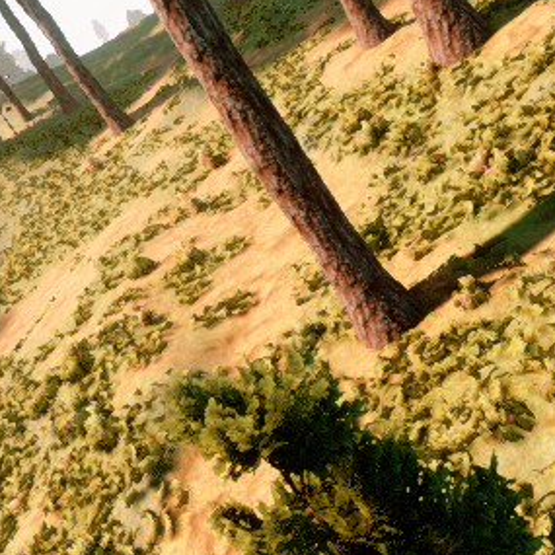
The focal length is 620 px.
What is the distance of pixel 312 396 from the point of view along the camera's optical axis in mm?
2687

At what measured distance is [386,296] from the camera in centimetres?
778

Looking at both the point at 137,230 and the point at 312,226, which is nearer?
the point at 312,226

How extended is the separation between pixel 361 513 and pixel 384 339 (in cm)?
475

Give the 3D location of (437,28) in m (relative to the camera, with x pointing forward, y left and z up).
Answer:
(11.74, -2.83, 4.56)

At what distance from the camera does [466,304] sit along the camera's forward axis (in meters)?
7.43

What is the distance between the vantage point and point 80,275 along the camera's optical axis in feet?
56.0

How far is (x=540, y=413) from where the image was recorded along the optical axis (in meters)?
5.75

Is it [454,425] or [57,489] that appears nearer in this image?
[454,425]

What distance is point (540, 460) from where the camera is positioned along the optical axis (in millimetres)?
5505

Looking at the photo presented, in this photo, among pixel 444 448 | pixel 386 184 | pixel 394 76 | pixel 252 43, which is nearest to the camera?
pixel 444 448

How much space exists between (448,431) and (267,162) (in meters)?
3.35

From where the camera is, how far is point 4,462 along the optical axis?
12.0 meters

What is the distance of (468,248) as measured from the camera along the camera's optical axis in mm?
8399

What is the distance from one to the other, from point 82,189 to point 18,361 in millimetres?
11494

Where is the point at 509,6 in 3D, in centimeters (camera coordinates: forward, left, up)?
(1213, -422, 505)

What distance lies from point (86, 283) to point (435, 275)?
34.2 ft

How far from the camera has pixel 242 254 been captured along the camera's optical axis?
12527 millimetres

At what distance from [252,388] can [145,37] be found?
166 ft

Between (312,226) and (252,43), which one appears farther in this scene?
(252,43)

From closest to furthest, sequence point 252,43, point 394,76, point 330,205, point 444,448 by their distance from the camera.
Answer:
point 444,448 < point 330,205 < point 394,76 < point 252,43

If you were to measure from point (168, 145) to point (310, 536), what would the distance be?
67.3 feet

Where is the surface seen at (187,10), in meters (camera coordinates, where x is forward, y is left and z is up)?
(6.31, 0.95, 2.75)
